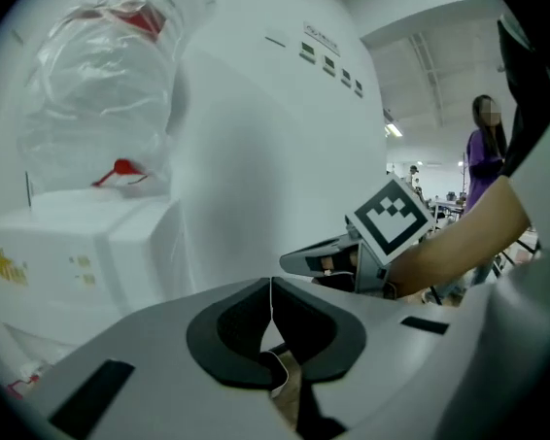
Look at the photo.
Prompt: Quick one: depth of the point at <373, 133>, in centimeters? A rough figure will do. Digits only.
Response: 66

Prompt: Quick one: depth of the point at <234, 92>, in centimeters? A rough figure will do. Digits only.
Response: 29

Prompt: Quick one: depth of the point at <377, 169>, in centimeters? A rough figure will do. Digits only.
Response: 72

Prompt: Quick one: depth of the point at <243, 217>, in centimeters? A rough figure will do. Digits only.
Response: 38

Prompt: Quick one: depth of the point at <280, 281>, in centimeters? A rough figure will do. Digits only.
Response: 10

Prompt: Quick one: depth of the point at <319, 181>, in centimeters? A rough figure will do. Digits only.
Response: 49

